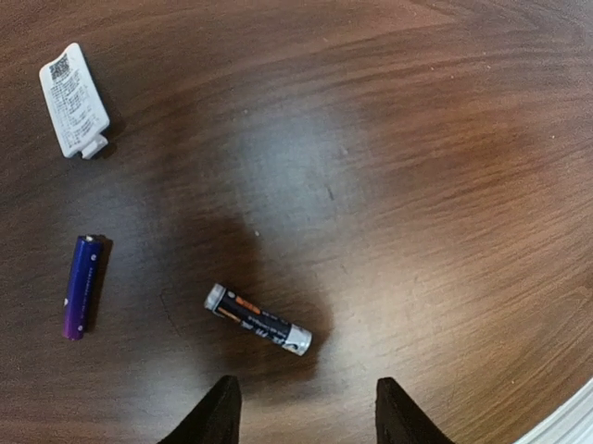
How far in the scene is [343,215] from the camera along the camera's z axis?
0.401 feet

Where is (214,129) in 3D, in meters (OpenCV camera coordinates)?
(-0.035, -0.040, 0.113)

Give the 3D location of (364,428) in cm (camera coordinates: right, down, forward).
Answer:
(2.9, 9.5, 12.8)

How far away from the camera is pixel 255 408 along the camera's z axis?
0.120 m

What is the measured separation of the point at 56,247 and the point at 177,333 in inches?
2.55

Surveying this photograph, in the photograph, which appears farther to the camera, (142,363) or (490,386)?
(490,386)

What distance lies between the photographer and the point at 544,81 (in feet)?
0.461

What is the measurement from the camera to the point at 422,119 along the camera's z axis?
12.7 cm

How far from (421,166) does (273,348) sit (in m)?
0.099

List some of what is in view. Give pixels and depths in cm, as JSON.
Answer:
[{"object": "tabletop", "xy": [315, 157], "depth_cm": 12.0}]

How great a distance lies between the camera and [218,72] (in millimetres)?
113

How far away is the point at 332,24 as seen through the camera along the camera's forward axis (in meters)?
0.119

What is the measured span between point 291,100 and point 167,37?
0.063m

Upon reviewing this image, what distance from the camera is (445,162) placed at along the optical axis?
129 mm

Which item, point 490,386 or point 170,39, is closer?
point 170,39

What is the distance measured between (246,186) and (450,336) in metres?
0.116

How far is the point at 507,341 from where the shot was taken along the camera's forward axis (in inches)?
5.52
